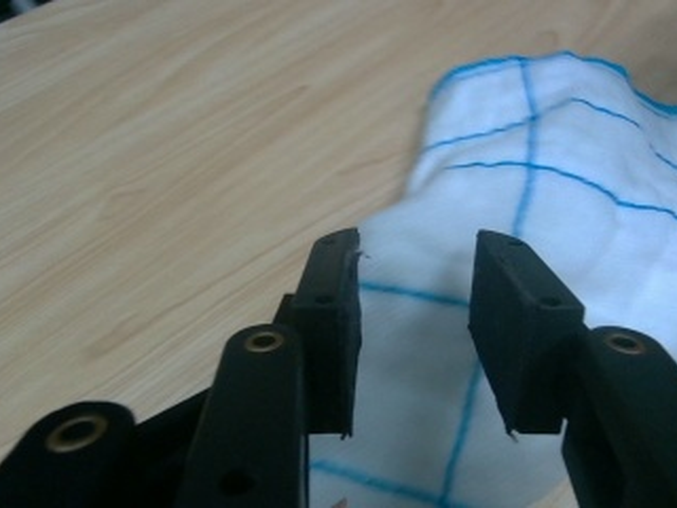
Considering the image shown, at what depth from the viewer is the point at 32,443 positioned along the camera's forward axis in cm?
5.7

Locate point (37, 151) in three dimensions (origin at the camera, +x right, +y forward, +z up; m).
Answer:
(-0.144, 0.232, 0.049)

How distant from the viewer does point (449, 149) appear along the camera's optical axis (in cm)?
17.1

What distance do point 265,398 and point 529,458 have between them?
0.091 meters

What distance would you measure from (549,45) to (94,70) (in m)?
0.243

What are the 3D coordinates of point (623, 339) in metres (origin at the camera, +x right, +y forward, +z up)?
(0.044, 0.067, -0.013)

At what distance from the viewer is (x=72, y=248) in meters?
0.196

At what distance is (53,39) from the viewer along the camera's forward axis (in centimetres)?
28.5

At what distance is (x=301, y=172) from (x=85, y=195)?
0.316 feet

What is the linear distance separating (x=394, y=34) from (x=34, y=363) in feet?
0.724

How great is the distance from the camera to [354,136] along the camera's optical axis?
208 mm

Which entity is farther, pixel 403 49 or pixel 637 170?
pixel 403 49

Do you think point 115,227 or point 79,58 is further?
point 79,58

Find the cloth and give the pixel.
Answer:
(604, 231)

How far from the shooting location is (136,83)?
250 millimetres

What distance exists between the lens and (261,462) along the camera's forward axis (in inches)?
1.96

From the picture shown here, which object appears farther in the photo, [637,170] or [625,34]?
[625,34]

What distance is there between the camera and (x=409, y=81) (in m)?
0.223
